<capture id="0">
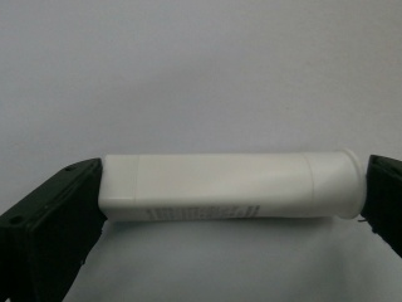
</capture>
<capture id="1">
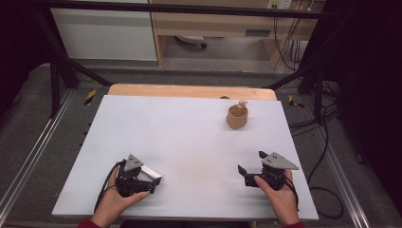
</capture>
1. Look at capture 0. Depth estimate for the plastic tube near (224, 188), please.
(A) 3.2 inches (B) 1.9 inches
(A)
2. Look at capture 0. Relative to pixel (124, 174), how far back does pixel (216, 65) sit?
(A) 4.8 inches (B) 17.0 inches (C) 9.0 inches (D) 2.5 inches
(D)
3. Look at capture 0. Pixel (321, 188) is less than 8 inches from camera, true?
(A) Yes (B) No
(A)
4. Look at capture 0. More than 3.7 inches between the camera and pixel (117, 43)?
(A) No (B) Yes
(B)
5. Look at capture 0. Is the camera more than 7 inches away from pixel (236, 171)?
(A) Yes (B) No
(B)
